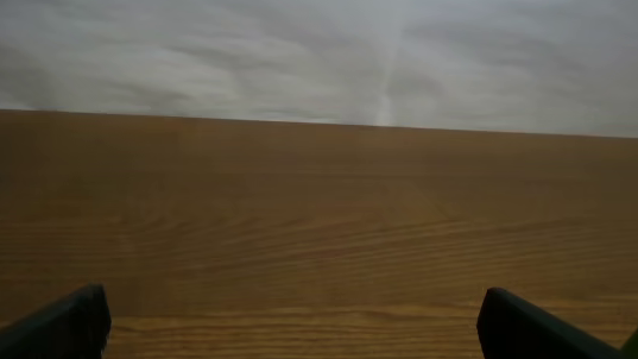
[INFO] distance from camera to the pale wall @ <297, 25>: 57.0 cm
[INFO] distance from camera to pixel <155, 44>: 54.4 cm
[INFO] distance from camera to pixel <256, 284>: 33.3 cm
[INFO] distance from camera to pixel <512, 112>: 72.9 cm
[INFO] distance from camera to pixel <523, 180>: 58.3 cm
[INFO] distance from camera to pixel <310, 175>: 50.9 cm
